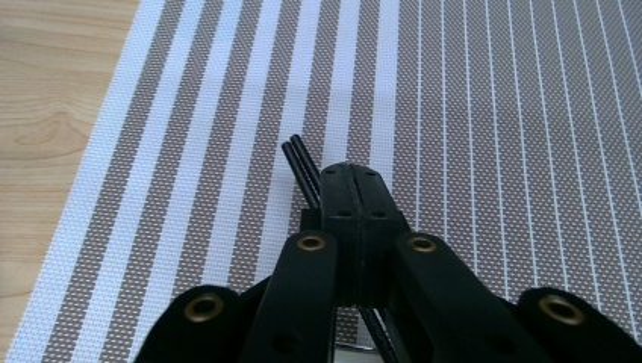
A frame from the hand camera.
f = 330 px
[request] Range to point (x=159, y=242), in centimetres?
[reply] Approximately 14.6 cm.
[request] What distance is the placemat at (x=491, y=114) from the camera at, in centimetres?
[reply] About 16.6 cm from the camera.
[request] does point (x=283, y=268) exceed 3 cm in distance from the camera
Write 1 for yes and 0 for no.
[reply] 1
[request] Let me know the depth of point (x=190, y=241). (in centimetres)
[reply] Roughly 14.6 cm from the viewpoint.
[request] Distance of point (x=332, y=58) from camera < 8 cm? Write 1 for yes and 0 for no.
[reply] 0
